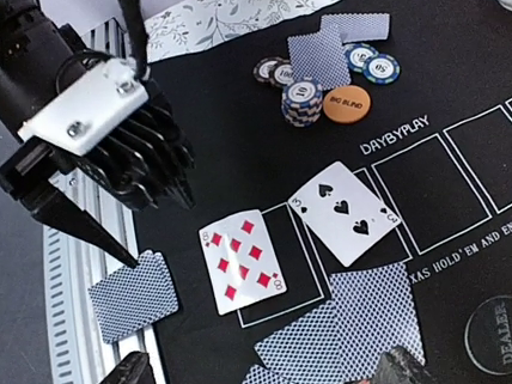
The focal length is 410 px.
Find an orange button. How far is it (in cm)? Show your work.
Location: (347, 103)
Opposite edges: (323, 108), (370, 101)
Size in the image = √((370 − 323)² + (108 − 101)²) = 48 px
Actual size ≈ 4.9 cm
Distance from the camera = focal length × actual size ÷ size in the image = 410 × 4.9 ÷ 48 = 41.9 cm
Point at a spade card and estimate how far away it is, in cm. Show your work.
Location: (334, 202)
Opposite edges: (317, 235), (368, 189)
Size in the image = √((368 − 317)² + (235 − 189)²) = 69 px
Actual size ≈ 5.9 cm
Distance from the camera = focal length × actual size ÷ size in the image = 410 × 5.9 ÷ 69 = 35.1 cm
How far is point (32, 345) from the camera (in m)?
0.356
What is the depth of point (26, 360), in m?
0.347
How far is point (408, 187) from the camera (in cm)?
33.7
